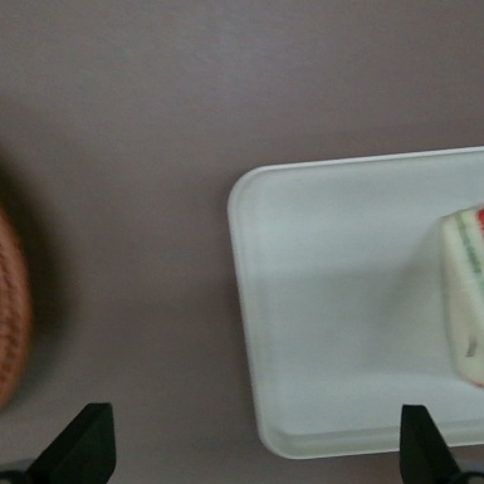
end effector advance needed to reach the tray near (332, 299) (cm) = 24
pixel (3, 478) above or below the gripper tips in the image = below
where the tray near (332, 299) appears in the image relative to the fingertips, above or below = above
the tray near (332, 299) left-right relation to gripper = right
